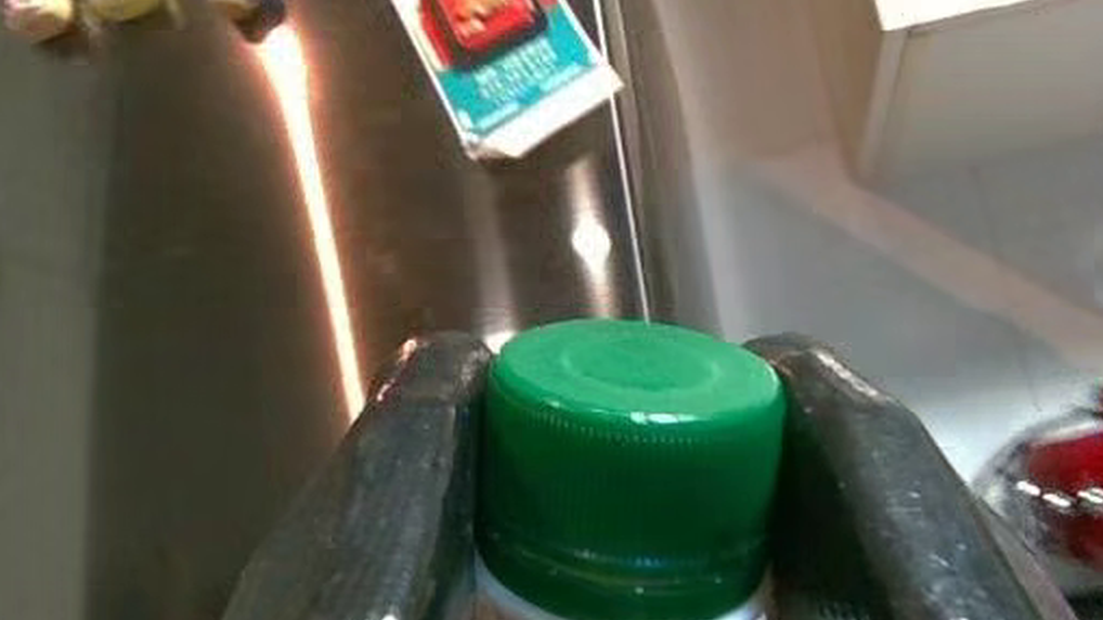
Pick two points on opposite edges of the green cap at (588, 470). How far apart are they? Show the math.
True size ≈ 2.6 cm
Edge pixels: (482, 458), (772, 493)
Size in pixels = √((772 − 482)² + (493 − 458)²) = 292 px
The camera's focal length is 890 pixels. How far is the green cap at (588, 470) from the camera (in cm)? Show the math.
Depth = focal length × true size / size in pixels = 890 × 2.6 / 292 = 7.9 cm
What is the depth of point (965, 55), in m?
0.642
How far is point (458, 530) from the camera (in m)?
0.071
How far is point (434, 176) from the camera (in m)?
0.433
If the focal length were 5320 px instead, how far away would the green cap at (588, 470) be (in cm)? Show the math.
Depth = focal length × true size / size in pixels = 5320 × 2.6 / 292 = 47.4 cm
